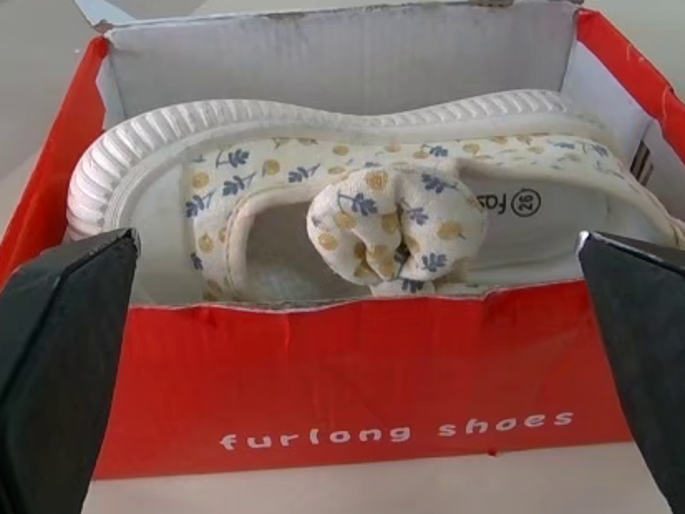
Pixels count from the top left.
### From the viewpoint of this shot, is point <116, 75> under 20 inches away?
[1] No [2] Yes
[2] Yes

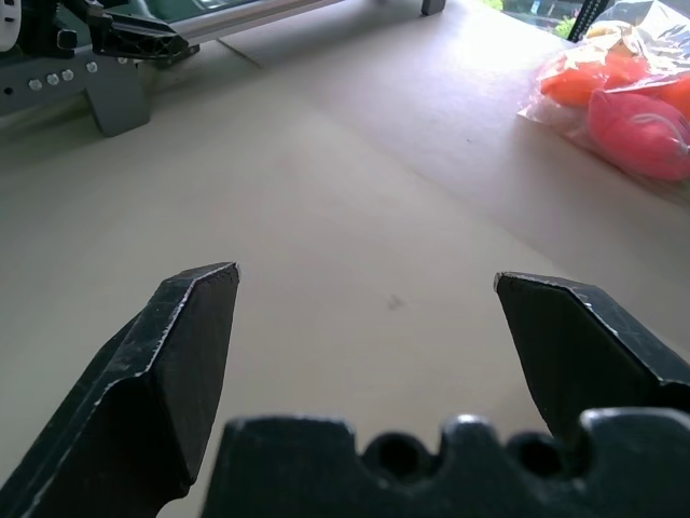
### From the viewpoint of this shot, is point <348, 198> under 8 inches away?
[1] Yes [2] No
[2] No

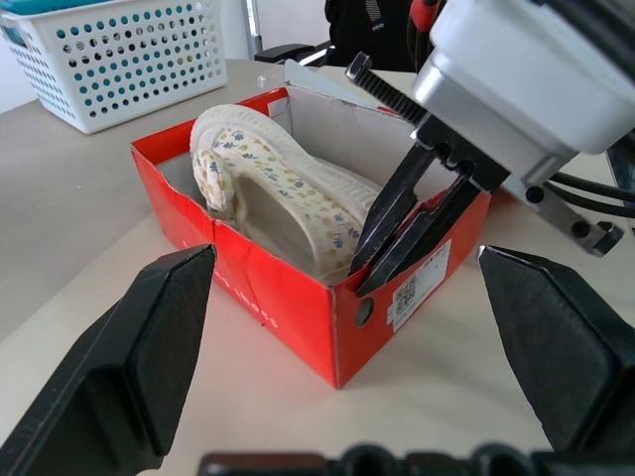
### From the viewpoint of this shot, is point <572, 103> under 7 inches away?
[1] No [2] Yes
[2] Yes

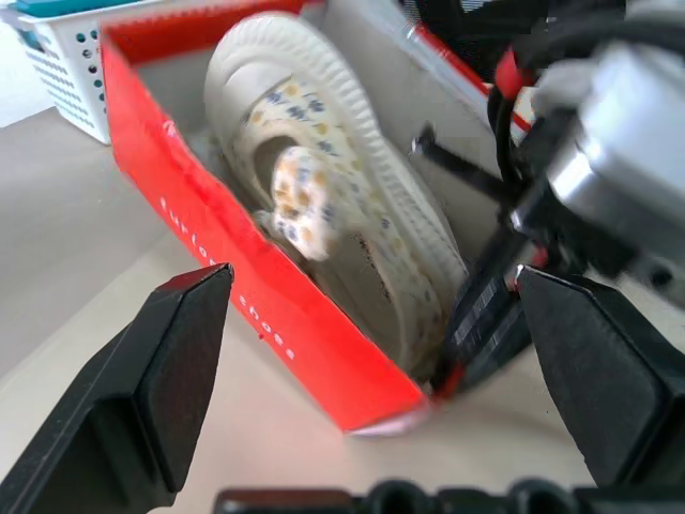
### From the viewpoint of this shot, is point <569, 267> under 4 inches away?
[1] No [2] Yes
[1] No

